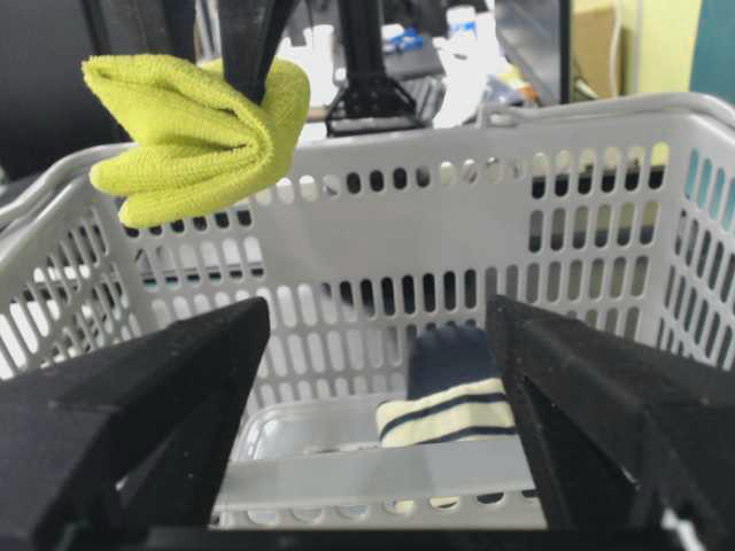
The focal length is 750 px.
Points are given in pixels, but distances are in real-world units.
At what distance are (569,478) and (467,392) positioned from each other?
11.11 inches

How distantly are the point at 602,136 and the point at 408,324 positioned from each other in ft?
0.602

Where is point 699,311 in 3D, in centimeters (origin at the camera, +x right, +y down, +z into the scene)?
(21.1, 1.6, 46.7)

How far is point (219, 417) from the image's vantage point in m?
0.132

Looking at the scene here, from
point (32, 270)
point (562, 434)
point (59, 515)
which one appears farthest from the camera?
point (32, 270)

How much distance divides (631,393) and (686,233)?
0.440 m

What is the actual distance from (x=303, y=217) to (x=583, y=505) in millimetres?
409

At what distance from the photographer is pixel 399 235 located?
1.699 feet

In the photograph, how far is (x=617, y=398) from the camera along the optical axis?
0.091 meters

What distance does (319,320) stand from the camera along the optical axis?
1.781ft

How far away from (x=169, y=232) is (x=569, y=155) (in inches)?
10.81

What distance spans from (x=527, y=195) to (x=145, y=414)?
43.8cm

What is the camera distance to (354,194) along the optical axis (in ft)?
1.647

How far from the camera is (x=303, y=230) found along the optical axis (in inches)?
20.26

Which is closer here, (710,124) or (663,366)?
(663,366)

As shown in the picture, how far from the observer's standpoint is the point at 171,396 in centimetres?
10.3

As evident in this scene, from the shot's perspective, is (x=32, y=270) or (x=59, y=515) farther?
(x=32, y=270)

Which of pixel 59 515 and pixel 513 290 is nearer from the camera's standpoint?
pixel 59 515

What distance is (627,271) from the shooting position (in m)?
0.525

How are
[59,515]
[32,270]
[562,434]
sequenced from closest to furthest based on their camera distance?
[59,515] < [562,434] < [32,270]

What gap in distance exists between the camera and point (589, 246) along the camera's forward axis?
1.707 feet

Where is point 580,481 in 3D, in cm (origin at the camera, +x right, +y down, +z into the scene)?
(3.5, 3.1, 12.0)

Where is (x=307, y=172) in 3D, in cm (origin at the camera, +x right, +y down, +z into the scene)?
(-3.6, -7.4, 48.8)
